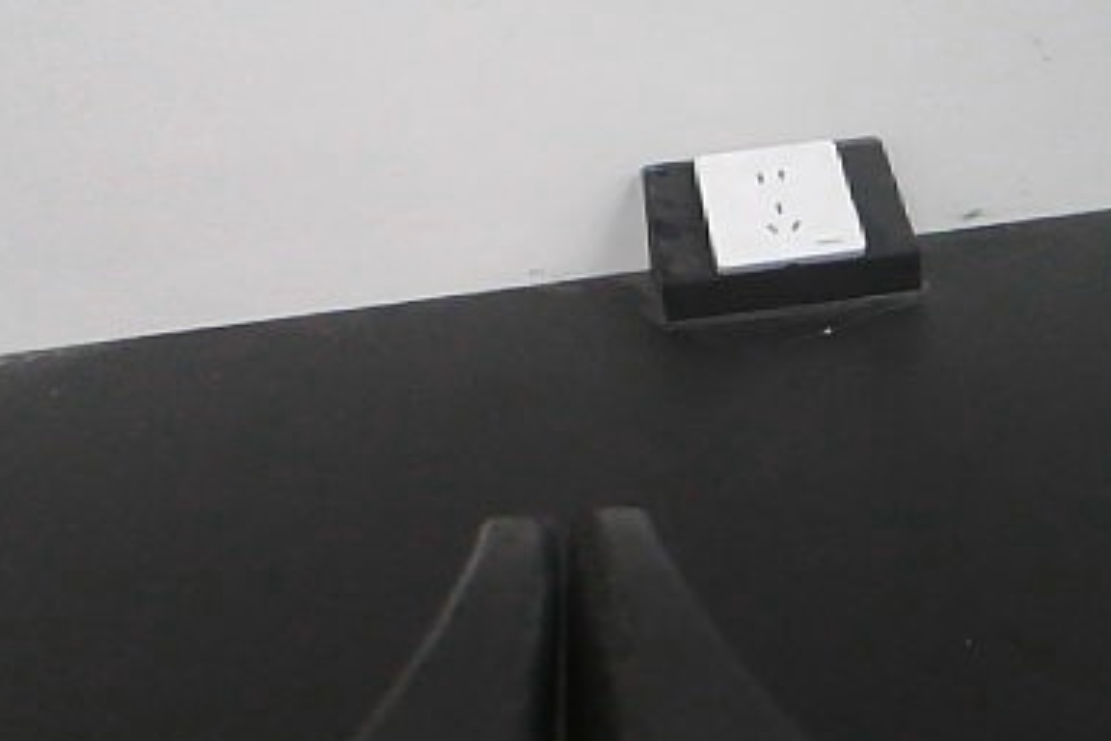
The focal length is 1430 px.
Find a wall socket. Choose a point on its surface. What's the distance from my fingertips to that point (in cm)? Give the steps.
Where the fingertips would meet: pixel (565, 610), depth ≈ 12.0 cm
Wall socket: pixel (776, 201), depth ≈ 83.0 cm
Forward = object depth - fingertip depth = 83.0 - 12.0 = 71.0 cm
Right of the fingertips ≈ 12.4 cm
Down from the fingertips ≈ -6.0 cm
Total distance = √(forward² + right² + down²) = √(71.0² + 12.4² + (-6.0)²) = 72.3 cm
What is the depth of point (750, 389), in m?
0.705
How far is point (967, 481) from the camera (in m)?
0.596
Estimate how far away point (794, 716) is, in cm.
46.8
